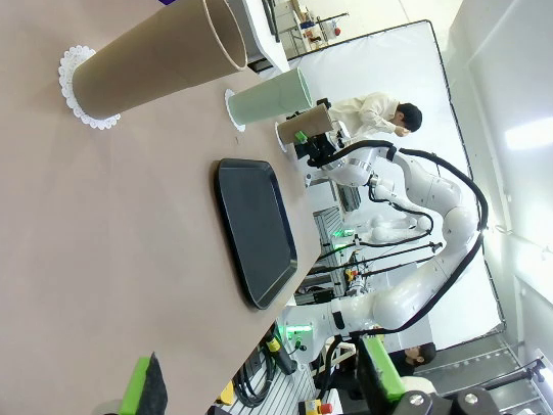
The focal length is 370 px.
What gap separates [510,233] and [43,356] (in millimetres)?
4573

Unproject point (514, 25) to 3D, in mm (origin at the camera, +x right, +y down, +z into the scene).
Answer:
(2245, -1724, 2675)

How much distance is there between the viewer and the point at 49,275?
237 millimetres

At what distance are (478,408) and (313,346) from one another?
3.490 ft

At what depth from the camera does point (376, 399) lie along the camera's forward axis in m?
0.094

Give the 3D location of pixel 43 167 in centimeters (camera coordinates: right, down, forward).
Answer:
(-18.5, -3.4, 25.4)

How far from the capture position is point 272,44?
1.526 meters

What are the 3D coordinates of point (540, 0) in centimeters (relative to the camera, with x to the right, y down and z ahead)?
(217.9, -171.4, 213.7)

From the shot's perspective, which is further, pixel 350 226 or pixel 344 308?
pixel 350 226

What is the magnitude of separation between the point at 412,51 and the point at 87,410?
367.9 centimetres

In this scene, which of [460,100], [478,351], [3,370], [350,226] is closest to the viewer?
[3,370]

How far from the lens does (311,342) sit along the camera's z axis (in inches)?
41.85

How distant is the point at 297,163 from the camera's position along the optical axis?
134.8 centimetres

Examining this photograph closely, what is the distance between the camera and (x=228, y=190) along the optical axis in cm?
61.4

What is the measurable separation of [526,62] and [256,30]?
287.6 centimetres

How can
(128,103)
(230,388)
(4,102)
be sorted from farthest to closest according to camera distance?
(230,388)
(128,103)
(4,102)

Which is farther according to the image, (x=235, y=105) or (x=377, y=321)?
(x=377, y=321)

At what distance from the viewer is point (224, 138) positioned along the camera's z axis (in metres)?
0.672

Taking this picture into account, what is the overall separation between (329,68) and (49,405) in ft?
11.639

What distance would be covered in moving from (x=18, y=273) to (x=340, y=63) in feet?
11.536

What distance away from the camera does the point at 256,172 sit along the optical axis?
802 millimetres

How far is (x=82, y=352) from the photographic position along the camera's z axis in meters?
0.246

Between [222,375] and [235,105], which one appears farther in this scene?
[235,105]
